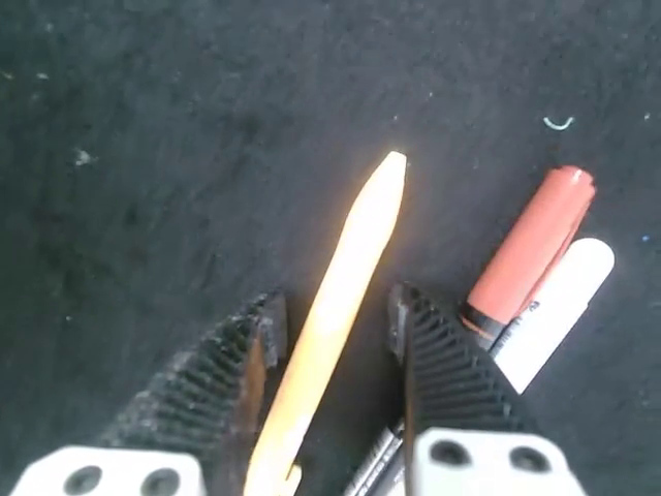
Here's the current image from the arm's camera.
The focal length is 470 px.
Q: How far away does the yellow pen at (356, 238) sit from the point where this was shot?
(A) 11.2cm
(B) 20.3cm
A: A
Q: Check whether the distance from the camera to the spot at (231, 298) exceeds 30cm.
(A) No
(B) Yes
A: A
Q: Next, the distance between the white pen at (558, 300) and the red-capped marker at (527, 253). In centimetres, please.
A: 1.6cm
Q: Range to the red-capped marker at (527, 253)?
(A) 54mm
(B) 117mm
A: B
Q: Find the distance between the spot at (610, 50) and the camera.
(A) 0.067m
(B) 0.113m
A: B
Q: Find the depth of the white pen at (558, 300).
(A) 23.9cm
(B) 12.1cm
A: B
